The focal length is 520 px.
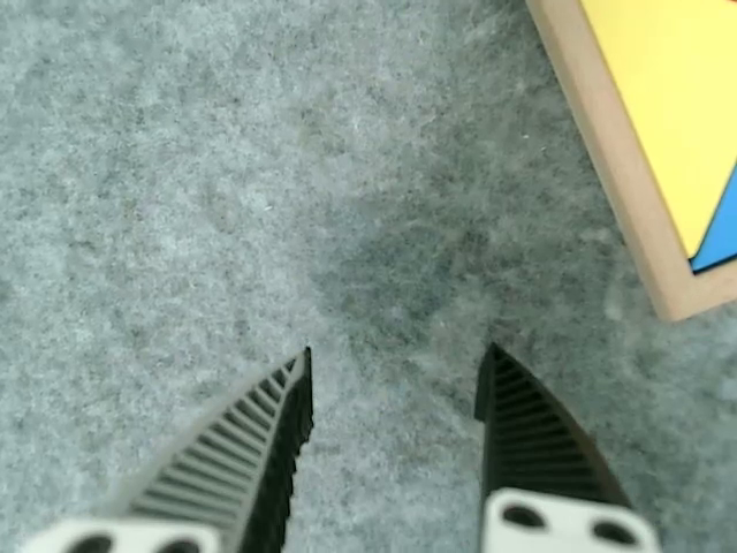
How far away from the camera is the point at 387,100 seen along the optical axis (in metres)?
0.14

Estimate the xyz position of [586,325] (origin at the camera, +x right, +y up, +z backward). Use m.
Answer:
(0.058, -0.014, -0.133)

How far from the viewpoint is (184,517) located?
76 mm

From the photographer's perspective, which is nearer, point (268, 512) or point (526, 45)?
point (268, 512)

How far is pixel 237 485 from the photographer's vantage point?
8.2cm

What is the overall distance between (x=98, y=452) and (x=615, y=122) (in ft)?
0.53

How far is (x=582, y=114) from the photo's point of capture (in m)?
0.13

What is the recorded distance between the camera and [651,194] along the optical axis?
0.13m

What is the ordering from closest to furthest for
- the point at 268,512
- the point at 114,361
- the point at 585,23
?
1. the point at 268,512
2. the point at 585,23
3. the point at 114,361

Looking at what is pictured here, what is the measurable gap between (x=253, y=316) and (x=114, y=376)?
43mm

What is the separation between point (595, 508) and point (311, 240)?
9.1 cm

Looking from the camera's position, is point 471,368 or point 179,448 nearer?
point 179,448

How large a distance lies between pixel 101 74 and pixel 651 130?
0.475 ft

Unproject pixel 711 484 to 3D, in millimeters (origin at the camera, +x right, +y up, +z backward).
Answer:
(88, -53, -130)

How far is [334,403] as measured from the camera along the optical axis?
5.51 inches

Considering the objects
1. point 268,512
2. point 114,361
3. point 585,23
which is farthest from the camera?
point 114,361

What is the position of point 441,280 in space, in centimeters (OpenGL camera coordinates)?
(2.2, -0.3, -13.7)

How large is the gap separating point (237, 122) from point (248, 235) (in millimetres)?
31

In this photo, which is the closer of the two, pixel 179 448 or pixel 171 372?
pixel 179 448

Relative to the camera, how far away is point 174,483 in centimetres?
8.3

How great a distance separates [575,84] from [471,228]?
42 millimetres

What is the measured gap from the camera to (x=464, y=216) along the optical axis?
13.6cm

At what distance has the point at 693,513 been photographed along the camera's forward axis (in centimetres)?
13.0
